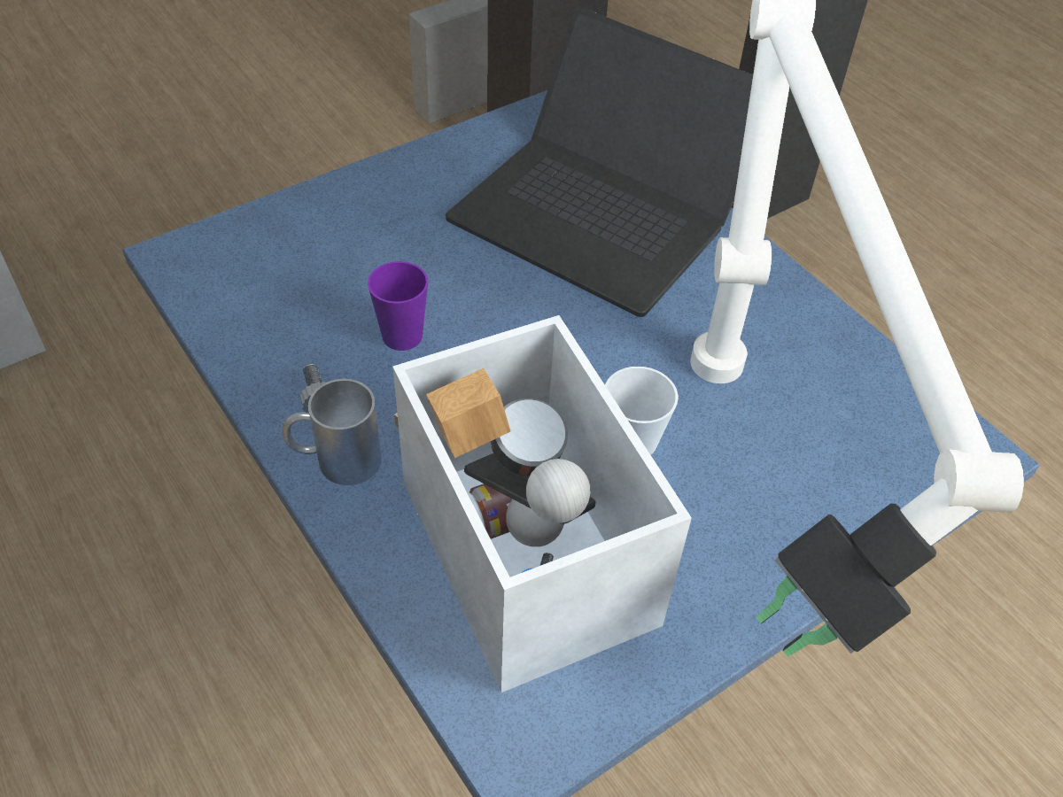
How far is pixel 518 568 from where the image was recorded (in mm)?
1259

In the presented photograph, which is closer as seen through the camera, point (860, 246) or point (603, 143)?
point (860, 246)

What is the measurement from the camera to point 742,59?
2545 millimetres

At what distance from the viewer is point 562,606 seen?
1072 mm

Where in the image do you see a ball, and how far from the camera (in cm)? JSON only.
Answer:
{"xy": [558, 491], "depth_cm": 109.8}

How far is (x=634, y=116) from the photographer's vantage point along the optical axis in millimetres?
1682

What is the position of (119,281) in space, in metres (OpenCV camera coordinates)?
(-0.993, -0.283, 2.592)

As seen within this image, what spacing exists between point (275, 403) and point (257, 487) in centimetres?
86.1

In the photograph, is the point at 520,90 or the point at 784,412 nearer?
the point at 784,412

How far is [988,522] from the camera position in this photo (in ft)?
7.31

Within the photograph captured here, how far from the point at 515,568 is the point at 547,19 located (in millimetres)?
1565

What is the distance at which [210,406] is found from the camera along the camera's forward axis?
2.35m

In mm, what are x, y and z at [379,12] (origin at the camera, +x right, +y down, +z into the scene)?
(-480, -1218, 3400)

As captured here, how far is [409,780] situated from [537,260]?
92.0cm

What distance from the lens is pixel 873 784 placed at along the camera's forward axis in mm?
1866

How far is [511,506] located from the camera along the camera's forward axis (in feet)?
3.97

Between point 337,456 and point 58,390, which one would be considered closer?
point 337,456

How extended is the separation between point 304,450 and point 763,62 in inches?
27.74
